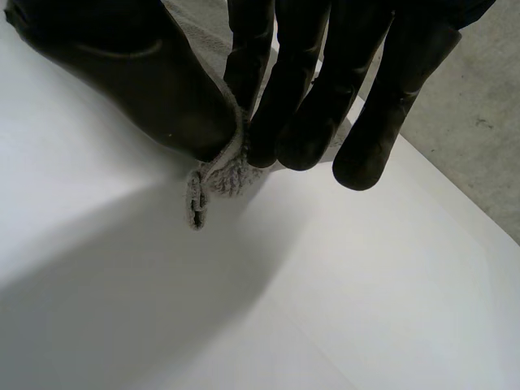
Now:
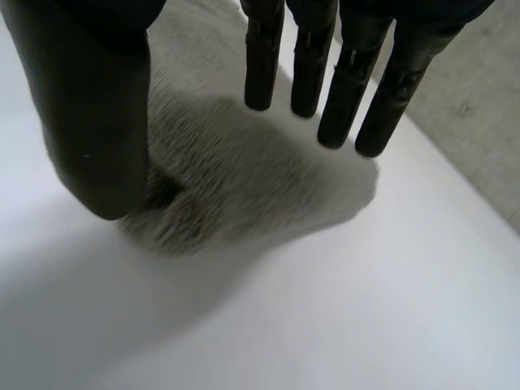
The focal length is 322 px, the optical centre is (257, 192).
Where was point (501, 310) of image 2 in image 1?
[419, 224]
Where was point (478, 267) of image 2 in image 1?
[399, 193]
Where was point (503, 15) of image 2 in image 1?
out of view
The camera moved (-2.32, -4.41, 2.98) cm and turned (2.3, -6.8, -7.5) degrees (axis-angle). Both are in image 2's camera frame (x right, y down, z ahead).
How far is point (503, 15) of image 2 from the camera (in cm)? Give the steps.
In image 1: out of view, so can't triangulate
Depth: about 48.2 cm
